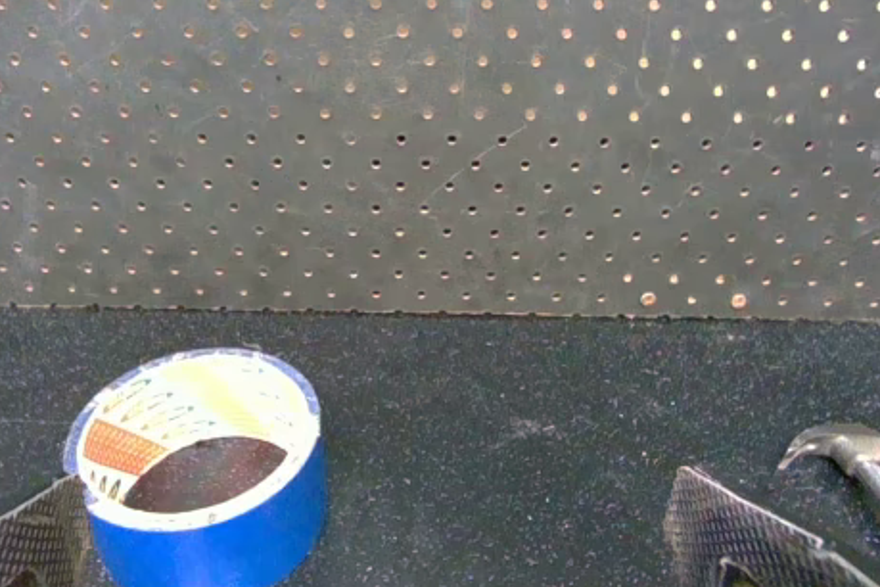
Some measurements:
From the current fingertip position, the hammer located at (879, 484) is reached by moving 0.196 metres to the right, 0.112 metres down and 0.111 metres forward.
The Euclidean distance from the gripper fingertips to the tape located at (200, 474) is 0.197 metres.
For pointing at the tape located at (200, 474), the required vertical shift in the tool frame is down.
